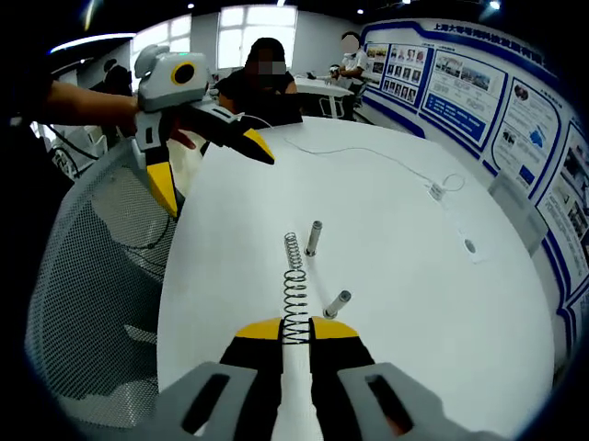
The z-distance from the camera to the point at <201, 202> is 31.2 cm.
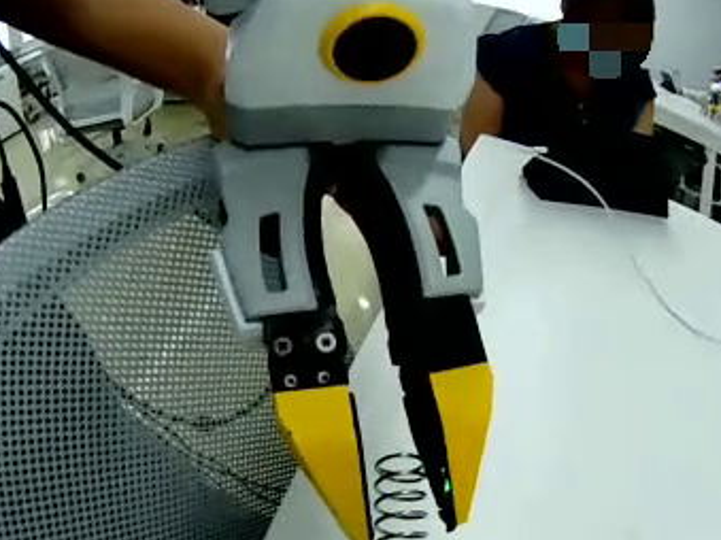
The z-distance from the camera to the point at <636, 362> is 30.4 cm.
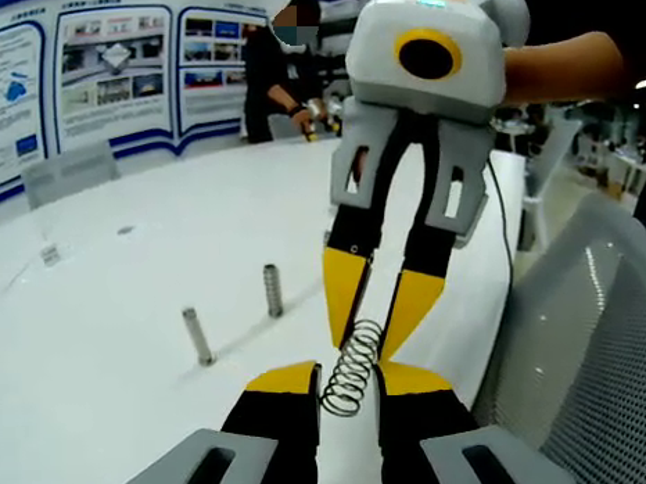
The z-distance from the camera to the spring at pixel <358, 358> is 13.1 cm.
